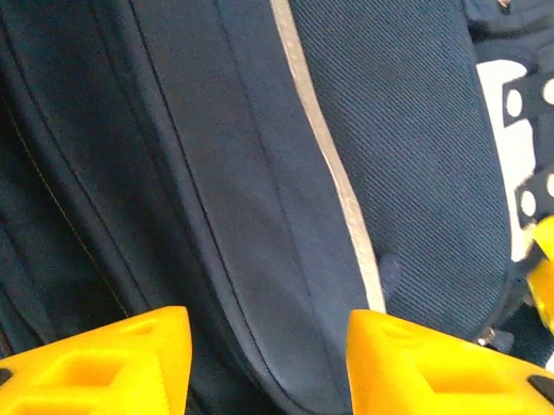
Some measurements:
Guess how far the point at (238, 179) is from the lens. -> ~13.3 centimetres
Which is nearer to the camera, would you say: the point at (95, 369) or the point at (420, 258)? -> the point at (95, 369)
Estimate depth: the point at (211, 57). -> ~12.9 centimetres
